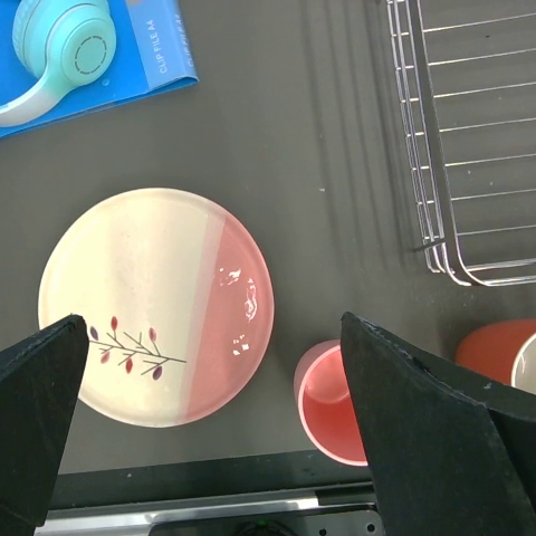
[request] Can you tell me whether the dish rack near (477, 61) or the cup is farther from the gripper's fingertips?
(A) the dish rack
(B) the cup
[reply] (A)
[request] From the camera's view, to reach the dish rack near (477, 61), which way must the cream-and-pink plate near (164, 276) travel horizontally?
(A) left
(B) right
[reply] (B)
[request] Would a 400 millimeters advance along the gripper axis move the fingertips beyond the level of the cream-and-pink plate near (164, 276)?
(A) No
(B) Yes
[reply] (B)
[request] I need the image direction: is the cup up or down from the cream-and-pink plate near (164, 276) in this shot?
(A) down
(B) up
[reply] (A)
